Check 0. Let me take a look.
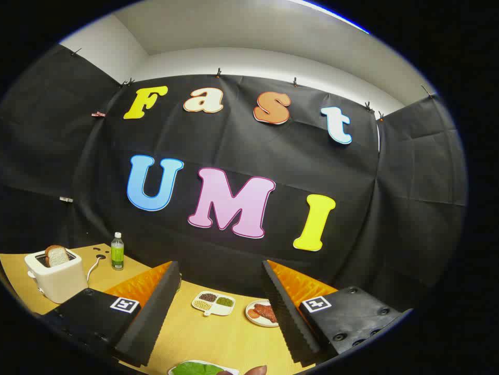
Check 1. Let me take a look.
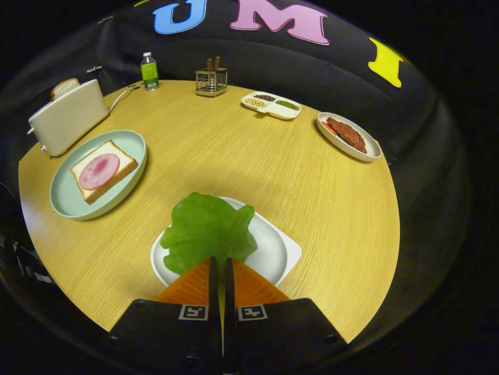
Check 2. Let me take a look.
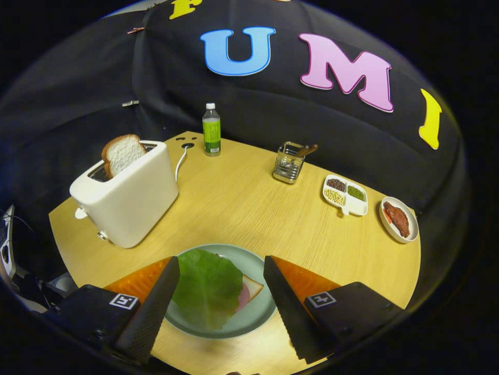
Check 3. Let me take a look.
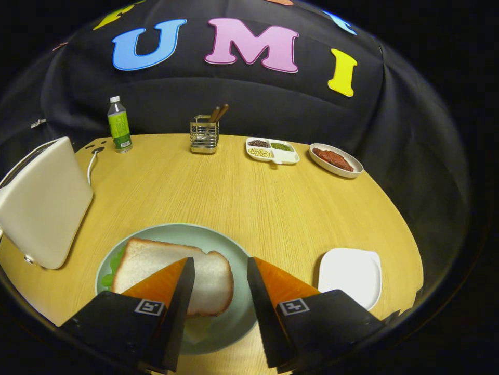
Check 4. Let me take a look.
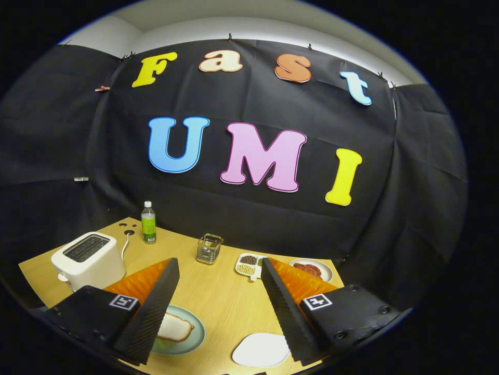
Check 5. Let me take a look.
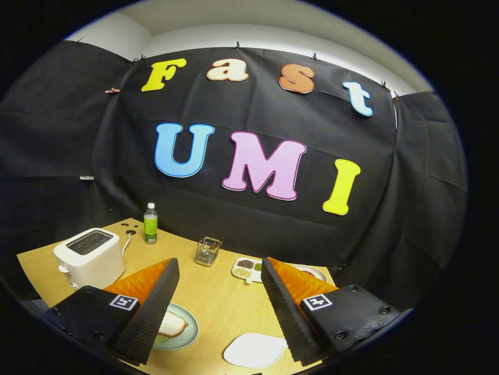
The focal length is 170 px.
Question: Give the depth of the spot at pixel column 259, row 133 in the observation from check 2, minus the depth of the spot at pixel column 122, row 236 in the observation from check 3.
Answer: 47.3 cm

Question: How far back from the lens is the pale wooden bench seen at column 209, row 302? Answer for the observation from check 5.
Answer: 39.6 cm

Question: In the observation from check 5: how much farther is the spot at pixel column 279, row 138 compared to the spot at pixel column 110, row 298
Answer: 70.2 cm

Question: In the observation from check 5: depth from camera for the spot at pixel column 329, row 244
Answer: 79.3 cm

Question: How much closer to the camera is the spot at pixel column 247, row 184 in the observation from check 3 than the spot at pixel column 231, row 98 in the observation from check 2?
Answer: 24.2 cm

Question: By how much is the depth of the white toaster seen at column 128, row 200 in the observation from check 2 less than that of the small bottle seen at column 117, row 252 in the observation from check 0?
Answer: 27.9 cm

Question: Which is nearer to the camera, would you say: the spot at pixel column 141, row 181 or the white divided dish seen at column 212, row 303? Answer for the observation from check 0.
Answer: the white divided dish seen at column 212, row 303

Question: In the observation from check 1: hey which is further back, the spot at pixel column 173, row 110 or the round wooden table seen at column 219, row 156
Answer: the spot at pixel column 173, row 110

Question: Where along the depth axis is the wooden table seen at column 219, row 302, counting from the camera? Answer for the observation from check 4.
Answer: 39.2 cm

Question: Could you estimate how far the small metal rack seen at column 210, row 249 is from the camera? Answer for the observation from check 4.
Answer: 57.9 cm

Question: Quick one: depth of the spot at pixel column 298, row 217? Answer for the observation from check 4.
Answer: 77.2 cm

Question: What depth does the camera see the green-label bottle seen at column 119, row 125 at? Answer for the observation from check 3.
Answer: 37.6 cm

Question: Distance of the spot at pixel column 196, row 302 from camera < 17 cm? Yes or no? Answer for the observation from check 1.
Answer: yes

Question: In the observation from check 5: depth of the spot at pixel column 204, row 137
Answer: 76.8 cm

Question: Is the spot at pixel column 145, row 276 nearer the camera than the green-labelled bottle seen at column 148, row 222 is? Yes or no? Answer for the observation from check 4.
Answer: yes

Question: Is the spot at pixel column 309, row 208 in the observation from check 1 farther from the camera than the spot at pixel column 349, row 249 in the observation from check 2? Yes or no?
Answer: no

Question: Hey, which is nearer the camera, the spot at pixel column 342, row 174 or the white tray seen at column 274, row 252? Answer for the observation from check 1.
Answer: the white tray seen at column 274, row 252

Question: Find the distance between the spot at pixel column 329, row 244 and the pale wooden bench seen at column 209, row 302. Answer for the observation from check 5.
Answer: 67.7 cm

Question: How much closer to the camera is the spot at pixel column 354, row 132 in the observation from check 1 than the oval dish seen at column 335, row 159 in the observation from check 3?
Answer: 13.3 cm

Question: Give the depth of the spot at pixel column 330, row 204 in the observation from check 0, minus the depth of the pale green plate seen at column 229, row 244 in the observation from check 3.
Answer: 53.8 cm

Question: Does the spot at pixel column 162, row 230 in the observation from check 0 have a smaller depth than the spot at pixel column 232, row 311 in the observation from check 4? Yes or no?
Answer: no

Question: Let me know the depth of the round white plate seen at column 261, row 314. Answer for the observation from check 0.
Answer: 47.2 cm

